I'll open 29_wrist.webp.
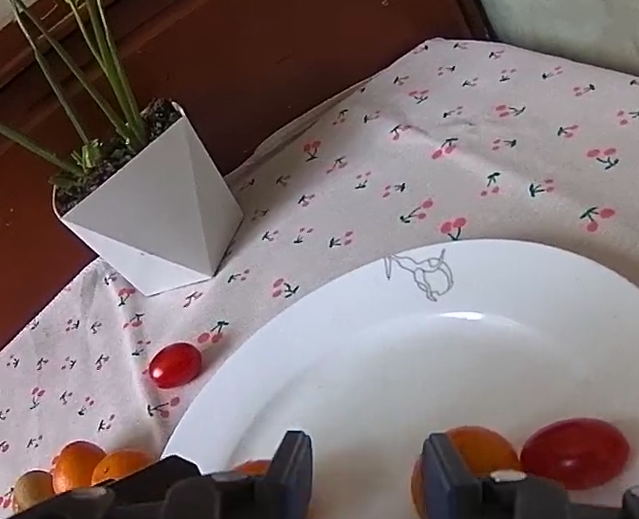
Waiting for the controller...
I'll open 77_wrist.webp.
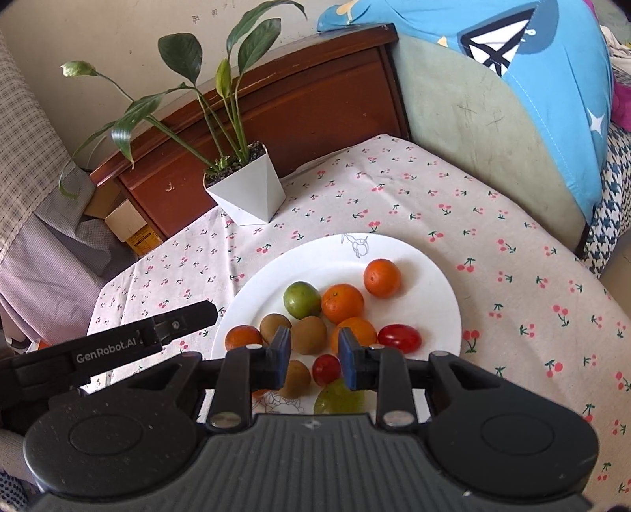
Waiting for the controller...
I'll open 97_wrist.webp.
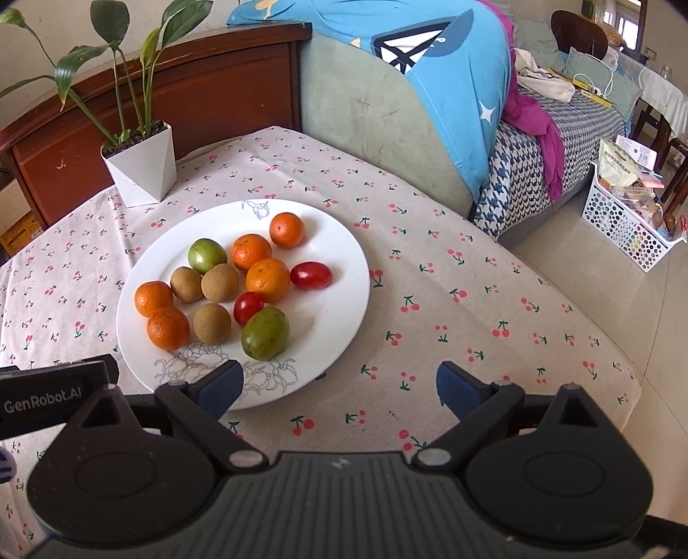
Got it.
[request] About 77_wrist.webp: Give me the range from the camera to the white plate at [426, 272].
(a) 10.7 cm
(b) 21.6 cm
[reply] b
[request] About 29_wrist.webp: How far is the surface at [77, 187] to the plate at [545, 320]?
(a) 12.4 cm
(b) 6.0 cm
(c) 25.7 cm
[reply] c
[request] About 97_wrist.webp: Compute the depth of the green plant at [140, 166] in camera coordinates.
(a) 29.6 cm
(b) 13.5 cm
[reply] a
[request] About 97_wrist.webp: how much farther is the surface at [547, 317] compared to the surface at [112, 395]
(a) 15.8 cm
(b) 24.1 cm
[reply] a
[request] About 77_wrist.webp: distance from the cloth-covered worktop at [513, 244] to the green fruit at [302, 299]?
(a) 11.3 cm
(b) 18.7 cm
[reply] b
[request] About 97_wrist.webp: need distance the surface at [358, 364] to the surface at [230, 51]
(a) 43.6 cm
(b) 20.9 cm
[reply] a
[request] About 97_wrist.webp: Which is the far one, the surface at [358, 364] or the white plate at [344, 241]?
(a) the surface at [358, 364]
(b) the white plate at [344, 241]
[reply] b
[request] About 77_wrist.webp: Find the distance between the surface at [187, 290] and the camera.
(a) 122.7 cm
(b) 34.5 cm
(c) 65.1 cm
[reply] b
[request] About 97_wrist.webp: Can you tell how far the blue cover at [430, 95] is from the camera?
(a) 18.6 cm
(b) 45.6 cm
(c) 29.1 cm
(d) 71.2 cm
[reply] c
